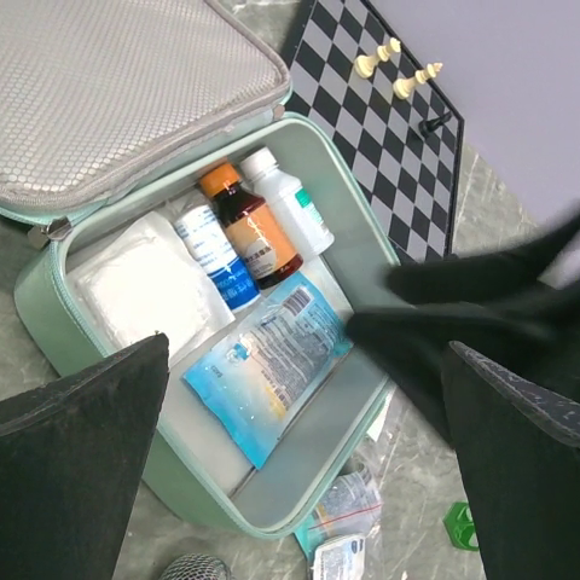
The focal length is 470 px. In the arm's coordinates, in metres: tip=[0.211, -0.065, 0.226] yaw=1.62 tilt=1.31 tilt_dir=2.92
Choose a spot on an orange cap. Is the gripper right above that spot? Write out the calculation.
Orange cap: at (220, 178)
Spot straight below the gripper: (82, 391)
Offset right in the image ≈ 0.066 m
Offset up in the image ≈ 0.166 m
Image right, in the arm's axes = (cos(yaw), sin(yaw)) = (cos(1.62), sin(1.62)) = (-0.049, 0.999)
Image up, in the arm's axes = (-sin(yaw), cos(yaw)) = (-0.999, -0.049)
Move = offset right × image right + offset up × image up = 0.066 × (-0.049, 0.999) + 0.166 × (-0.999, -0.049) = (-0.169, 0.058) m
Goal = tip + move = (0.211, -0.065) + (-0.169, 0.058) = (0.042, -0.007) m
Length of the move = √((-0.169)² + 0.058²) = 0.179 m
Lined up (within 0.02 m)? 0.179 ≥ 0.02, so no
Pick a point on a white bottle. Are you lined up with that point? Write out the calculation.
White bottle: at (282, 190)
Spot straight below the gripper: (82, 391)
Offset right in the image ≈ 0.120 m
Offset up in the image ≈ 0.174 m
Image right, in the arm's axes = (cos(yaw), sin(yaw)) = (cos(1.62), sin(1.62)) = (-0.049, 0.999)
Image up, in the arm's axes = (-sin(yaw), cos(yaw)) = (-0.999, -0.049)
Move = offset right × image right + offset up × image up = 0.120 × (-0.049, 0.999) + 0.174 × (-0.999, -0.049) = (-0.180, 0.111) m
Goal = tip + move = (0.211, -0.065) + (-0.180, 0.111) = (0.031, 0.046) m
Length of the move = √((-0.180)² + 0.111²) = 0.211 m
Lined up (within 0.02 m)? 0.211 ≥ 0.02, so no
